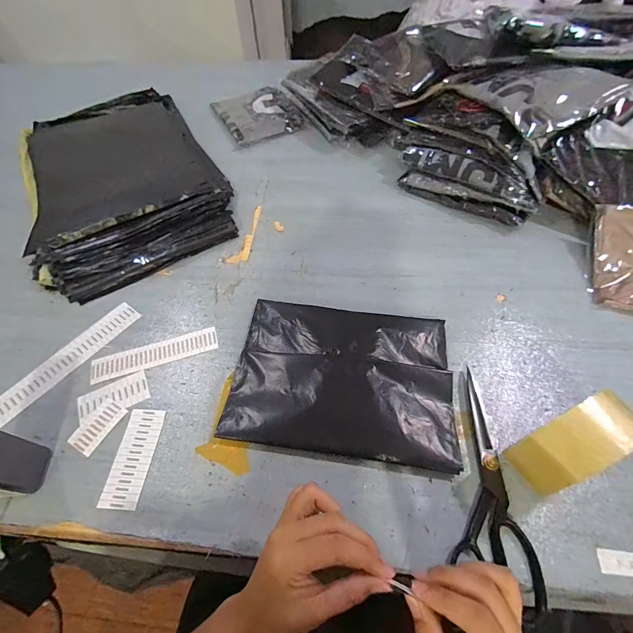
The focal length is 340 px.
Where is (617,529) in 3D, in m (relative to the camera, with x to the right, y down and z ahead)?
(0.304, 0.215, 0.343)

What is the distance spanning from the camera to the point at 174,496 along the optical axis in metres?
0.374

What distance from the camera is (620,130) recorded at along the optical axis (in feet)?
1.763

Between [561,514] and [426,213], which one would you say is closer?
[561,514]

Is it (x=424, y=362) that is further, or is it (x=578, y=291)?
(x=578, y=291)

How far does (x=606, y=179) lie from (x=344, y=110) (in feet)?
1.619

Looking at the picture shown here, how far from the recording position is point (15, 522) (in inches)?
14.71

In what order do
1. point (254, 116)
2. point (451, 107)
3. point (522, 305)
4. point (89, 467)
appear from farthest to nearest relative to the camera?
point (254, 116) → point (451, 107) → point (522, 305) → point (89, 467)

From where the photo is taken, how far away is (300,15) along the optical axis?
1.826 m

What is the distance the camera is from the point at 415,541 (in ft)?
1.135

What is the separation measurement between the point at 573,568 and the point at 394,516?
171 millimetres

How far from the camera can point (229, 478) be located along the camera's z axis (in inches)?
15.18

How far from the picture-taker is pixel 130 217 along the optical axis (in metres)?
0.580

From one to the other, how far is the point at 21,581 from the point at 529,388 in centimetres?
63.8

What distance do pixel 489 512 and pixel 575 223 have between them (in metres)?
0.507

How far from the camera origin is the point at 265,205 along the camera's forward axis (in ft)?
2.152

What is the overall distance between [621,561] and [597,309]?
0.315 meters

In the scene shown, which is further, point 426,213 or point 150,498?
point 426,213

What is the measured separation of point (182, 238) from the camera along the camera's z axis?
22.65 inches

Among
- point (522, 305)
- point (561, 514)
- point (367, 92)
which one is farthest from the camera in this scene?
point (367, 92)

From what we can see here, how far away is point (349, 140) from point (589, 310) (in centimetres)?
55.6

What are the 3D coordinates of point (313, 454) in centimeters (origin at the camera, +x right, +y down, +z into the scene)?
(-0.3, 16.0, 39.5)

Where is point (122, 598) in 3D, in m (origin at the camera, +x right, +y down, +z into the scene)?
(-0.509, 0.740, 0.892)
